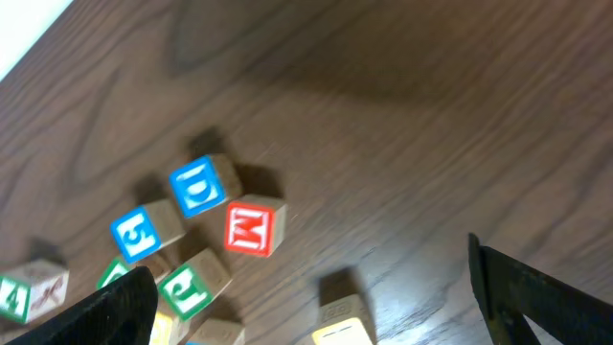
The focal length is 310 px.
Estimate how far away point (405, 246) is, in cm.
20.0
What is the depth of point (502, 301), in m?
0.081
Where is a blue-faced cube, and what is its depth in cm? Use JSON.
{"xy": [205, 182], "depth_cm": 19.2}
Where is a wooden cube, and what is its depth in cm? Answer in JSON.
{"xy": [33, 284], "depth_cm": 22.8}
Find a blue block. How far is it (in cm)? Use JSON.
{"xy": [132, 229], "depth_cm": 20.4}
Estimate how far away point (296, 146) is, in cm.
21.0
